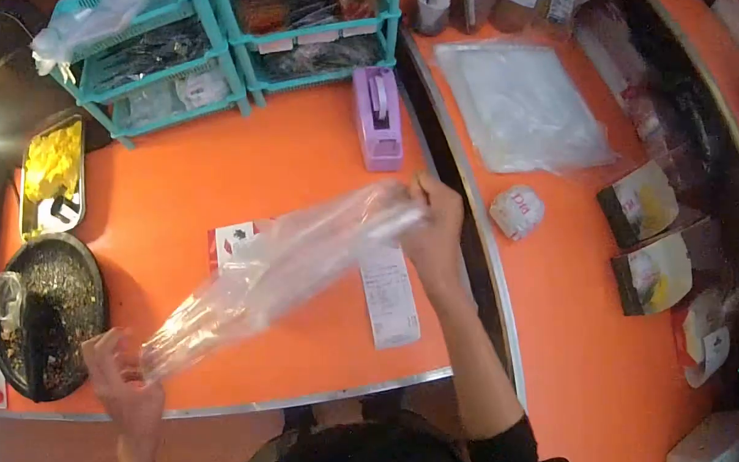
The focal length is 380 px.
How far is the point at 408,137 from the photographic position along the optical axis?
0.724 metres

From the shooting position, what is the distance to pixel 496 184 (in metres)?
0.596

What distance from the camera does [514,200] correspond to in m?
0.550

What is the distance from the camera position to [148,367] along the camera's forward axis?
32.3 centimetres

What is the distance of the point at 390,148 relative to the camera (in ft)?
2.119

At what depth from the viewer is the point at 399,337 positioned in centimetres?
59.8

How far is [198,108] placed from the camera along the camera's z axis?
2.237 ft

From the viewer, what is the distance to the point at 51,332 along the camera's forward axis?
1.680ft

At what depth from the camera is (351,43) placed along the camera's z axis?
0.717m
